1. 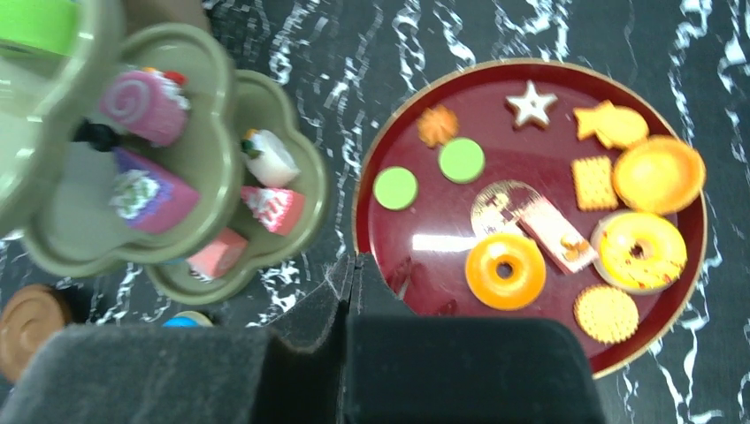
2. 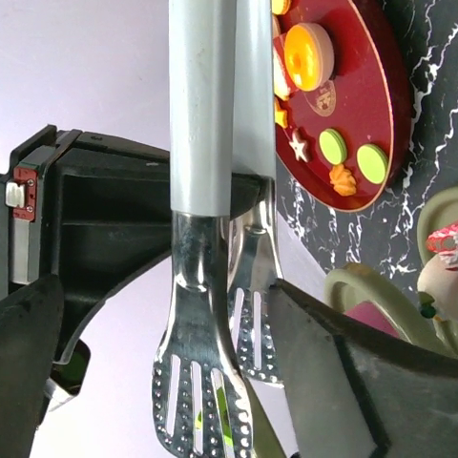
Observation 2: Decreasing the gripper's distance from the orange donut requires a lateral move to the right.
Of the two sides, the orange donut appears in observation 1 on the right.
